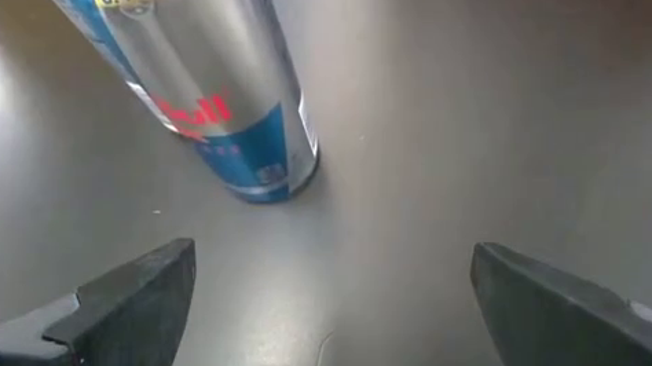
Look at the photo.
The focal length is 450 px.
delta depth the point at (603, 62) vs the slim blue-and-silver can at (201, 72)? 9.3 centimetres, approximately.
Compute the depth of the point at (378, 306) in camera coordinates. The camera is 18.9 centimetres from the point at (378, 306).
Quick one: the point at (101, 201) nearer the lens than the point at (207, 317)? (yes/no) No.
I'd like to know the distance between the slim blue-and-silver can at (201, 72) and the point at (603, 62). ~19.4 centimetres
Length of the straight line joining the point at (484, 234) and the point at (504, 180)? About 2.7 centimetres apart.
